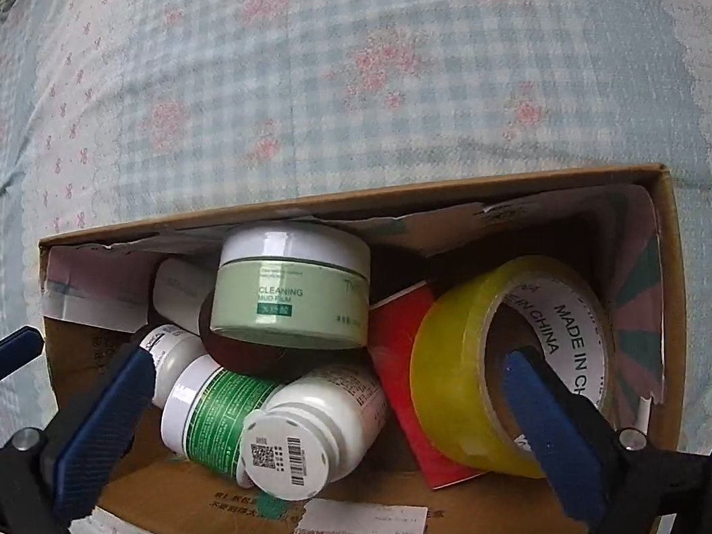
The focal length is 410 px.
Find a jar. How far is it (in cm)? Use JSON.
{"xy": [292, 284], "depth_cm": 15.2}
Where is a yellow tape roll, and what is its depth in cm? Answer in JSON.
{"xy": [543, 290], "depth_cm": 17.0}
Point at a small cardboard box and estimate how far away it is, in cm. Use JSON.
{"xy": [498, 533], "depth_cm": 14.1}
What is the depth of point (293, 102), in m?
0.26
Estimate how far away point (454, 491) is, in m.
0.18
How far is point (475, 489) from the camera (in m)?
0.18
